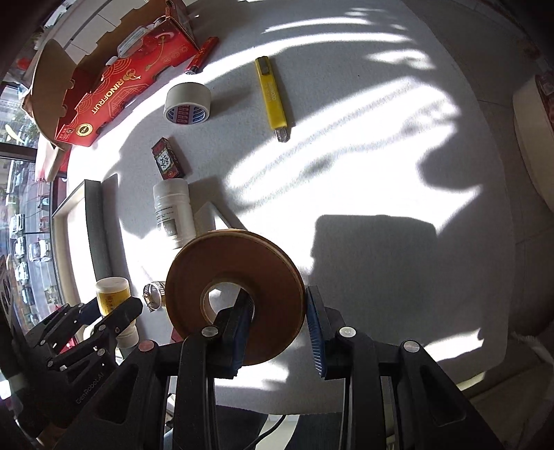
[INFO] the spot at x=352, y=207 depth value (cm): 18.7
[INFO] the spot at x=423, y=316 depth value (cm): 17.6
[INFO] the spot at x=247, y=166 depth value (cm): 20.4
